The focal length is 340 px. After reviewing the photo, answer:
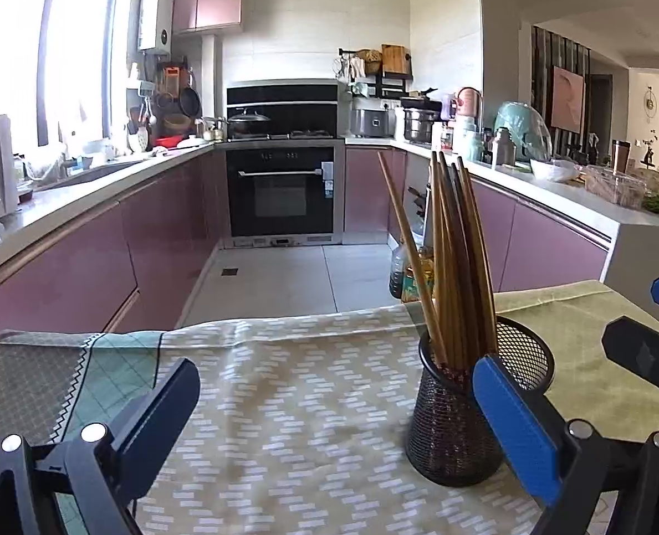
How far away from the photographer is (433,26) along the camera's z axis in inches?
76.60

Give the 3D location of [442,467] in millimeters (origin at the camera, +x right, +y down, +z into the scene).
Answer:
(76, 137, 194)

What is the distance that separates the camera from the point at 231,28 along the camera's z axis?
214.0cm

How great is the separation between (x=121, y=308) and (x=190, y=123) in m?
1.99

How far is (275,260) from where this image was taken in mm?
2323

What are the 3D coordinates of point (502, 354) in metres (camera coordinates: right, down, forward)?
(0.119, 0.061, 0.210)

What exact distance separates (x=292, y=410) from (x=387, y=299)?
64.31 inches

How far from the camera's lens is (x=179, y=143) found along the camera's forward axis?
6.883 ft

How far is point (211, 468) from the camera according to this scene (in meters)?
0.21

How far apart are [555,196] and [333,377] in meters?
0.79

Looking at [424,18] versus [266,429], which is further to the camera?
[424,18]

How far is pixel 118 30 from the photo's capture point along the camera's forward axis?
5.022 ft

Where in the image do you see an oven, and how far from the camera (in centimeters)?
(284, 193), 236.8 centimeters

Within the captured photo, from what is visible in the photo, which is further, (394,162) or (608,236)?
(394,162)

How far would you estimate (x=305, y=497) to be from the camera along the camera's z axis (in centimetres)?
19.3

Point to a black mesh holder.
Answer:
(445,431)

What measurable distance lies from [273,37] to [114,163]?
1707 mm

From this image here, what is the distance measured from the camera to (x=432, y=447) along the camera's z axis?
0.645 ft

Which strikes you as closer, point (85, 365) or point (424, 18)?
point (85, 365)

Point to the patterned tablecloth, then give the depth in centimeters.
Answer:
(306, 403), 27.5 centimeters
